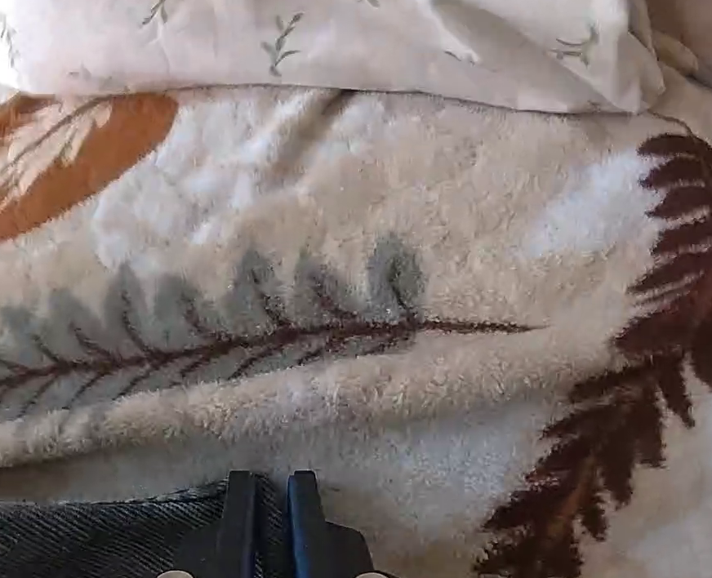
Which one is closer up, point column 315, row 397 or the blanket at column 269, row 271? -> point column 315, row 397
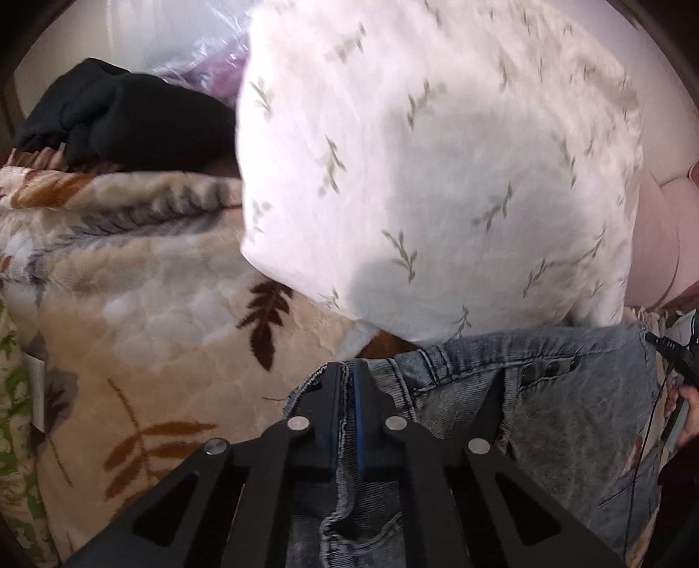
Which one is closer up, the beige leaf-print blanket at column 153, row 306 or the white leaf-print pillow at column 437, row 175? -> white leaf-print pillow
